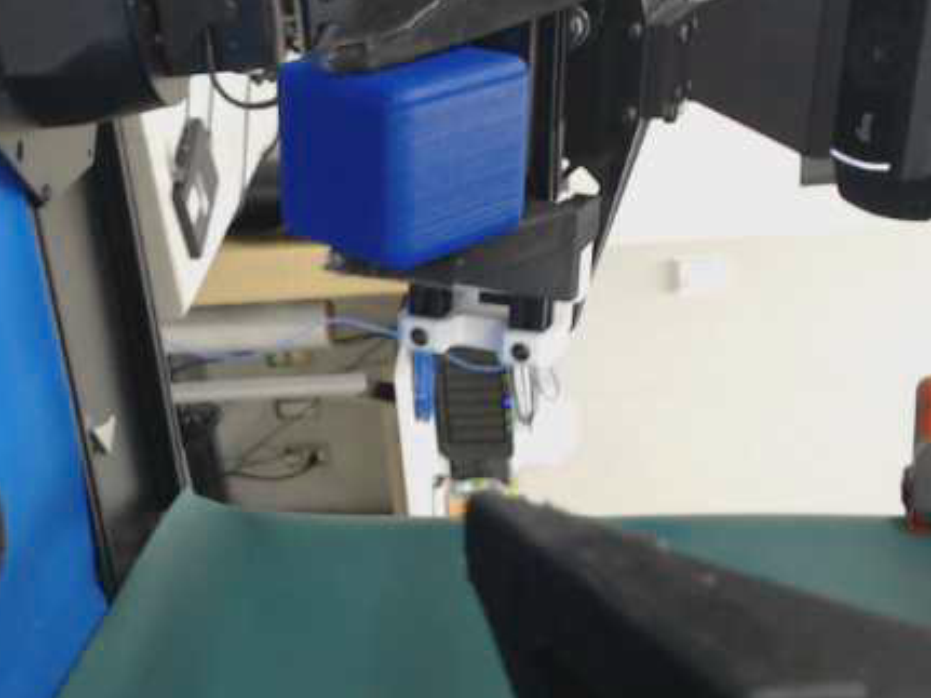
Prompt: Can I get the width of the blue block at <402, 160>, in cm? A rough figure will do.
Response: 5 cm

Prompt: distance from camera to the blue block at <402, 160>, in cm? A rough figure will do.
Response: 28 cm

